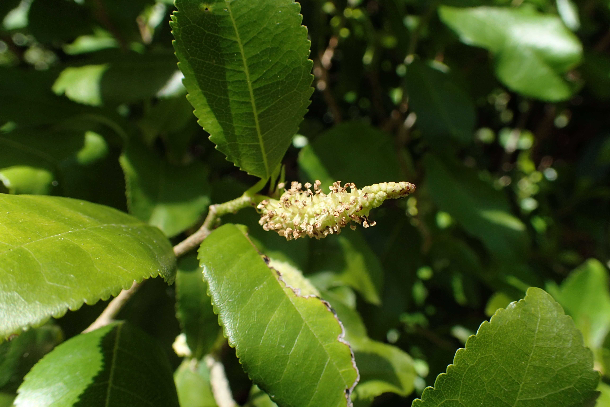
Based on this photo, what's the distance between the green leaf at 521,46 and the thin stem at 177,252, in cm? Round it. Around 13 centimeters.
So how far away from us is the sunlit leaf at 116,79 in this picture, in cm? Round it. The camera is 17 centimeters from the sunlit leaf at 116,79.
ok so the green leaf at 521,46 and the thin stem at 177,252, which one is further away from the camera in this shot My answer is the green leaf.
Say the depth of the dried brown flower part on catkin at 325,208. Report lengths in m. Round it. The dried brown flower part on catkin at 325,208 sits about 0.11 meters away.
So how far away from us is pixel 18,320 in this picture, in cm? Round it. Estimated at 9 centimeters.
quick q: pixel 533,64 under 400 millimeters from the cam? yes
